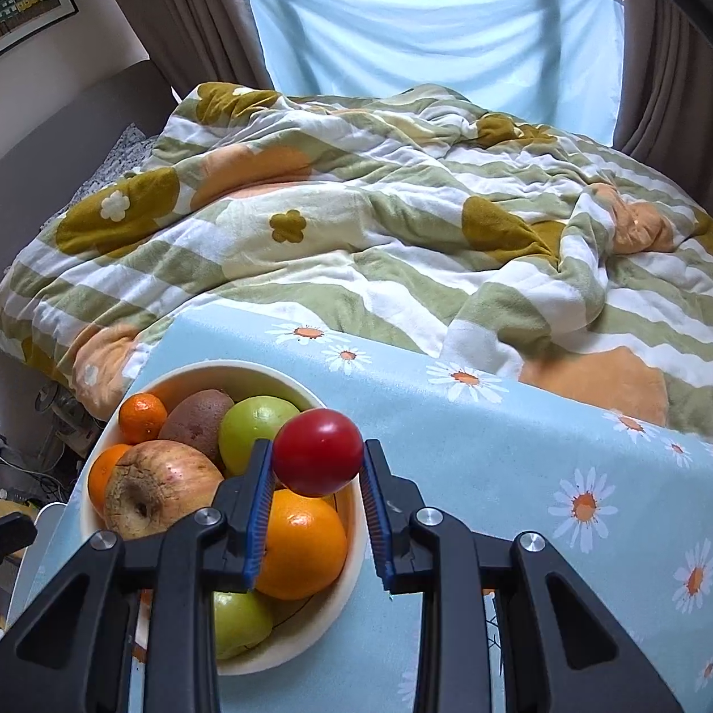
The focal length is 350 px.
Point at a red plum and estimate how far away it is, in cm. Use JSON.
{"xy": [317, 452], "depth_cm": 10.1}
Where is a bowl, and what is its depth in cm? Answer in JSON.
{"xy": [353, 555], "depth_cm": 15.0}
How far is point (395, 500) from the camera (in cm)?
8.6
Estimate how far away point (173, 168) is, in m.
0.625
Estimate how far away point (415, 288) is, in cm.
46.5
